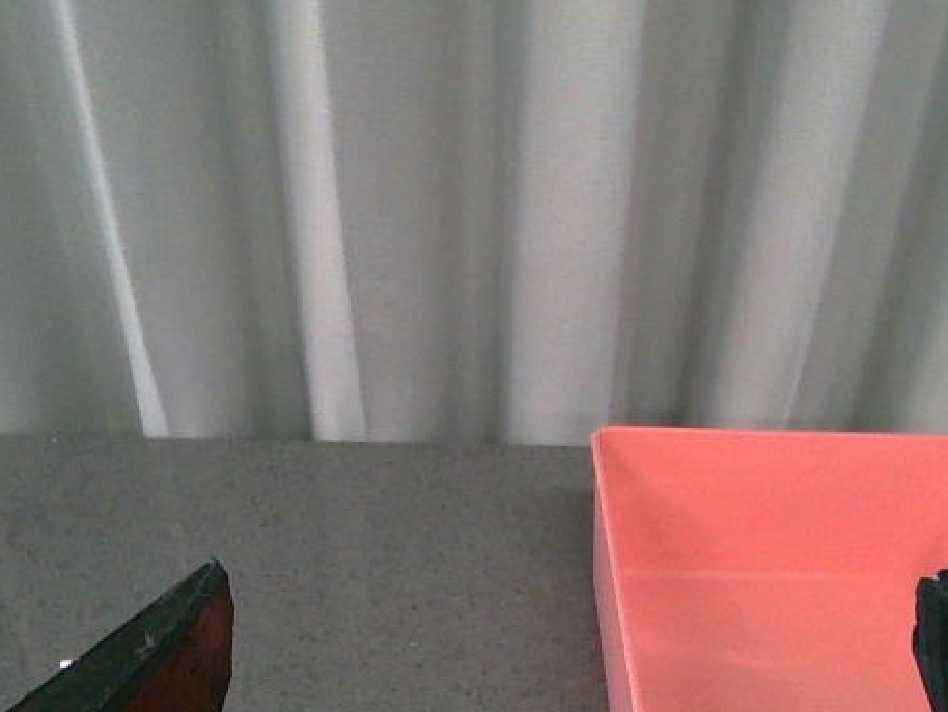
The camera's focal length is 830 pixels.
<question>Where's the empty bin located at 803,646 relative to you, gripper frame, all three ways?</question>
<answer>right: 0.17 metres / down: 0.29 metres / forward: 0.27 metres</answer>
